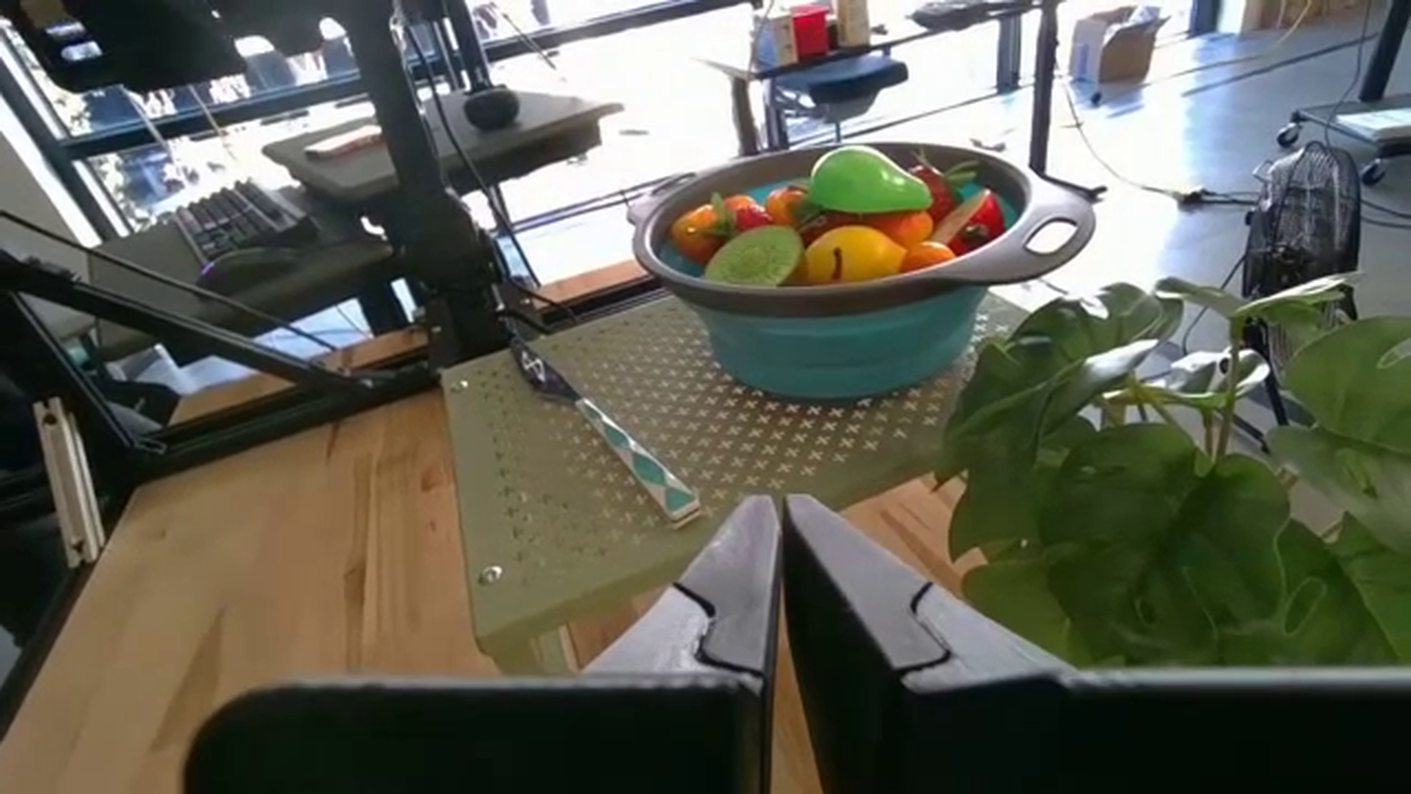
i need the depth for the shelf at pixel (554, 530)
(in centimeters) ~30.8 cm
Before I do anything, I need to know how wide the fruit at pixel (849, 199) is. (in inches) ~1.3 in
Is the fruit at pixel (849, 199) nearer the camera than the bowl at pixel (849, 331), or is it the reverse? The bowl
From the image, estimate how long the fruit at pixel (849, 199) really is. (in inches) ~2.1 in
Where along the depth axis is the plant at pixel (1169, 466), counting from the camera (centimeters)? ~21.6 cm
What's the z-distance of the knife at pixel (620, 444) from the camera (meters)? ~0.338 m
